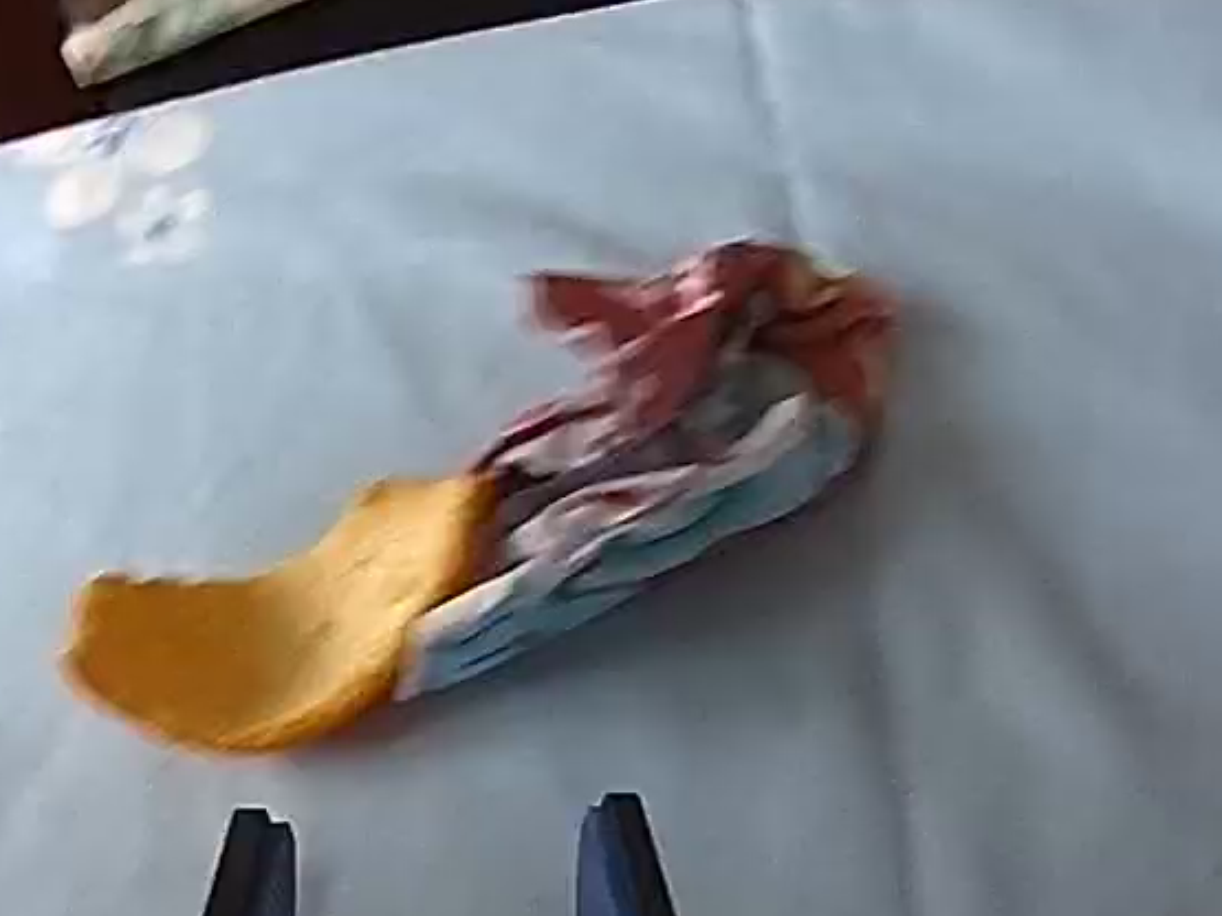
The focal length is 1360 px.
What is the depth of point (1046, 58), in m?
0.251
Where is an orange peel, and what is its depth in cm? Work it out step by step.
Position in the image: (285, 644)
Edge pixels: (86, 700), (476, 569)
Size in pixels = sqrt((476 - 86)^2 + (700 - 569)^2) = 411 px
Real size ≈ 6.3 cm
Depth = focal length * real size / size in pixels = 1360 * 6.3 / 411 = 20.8 cm
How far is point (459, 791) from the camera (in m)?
0.195
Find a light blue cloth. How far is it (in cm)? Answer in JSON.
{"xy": [1088, 699], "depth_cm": 17.5}
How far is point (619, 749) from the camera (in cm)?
19.2
